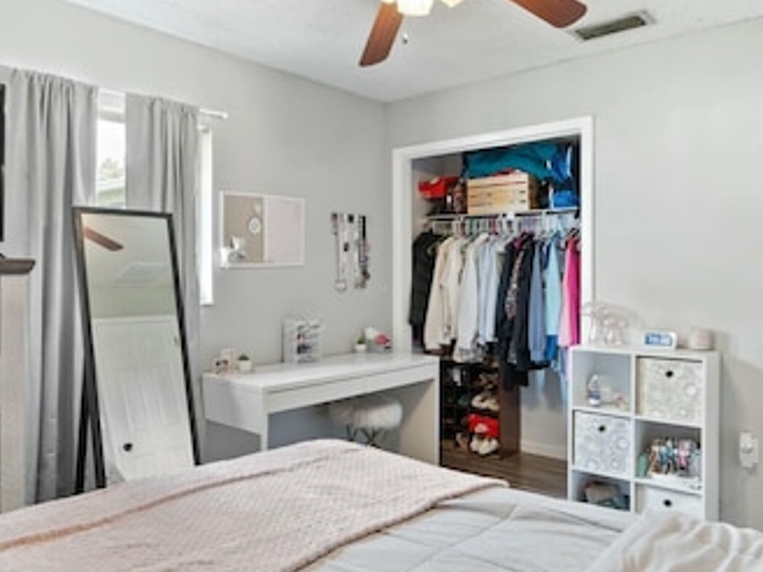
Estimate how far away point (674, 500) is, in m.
2.990
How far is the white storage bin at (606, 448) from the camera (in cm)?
312.5
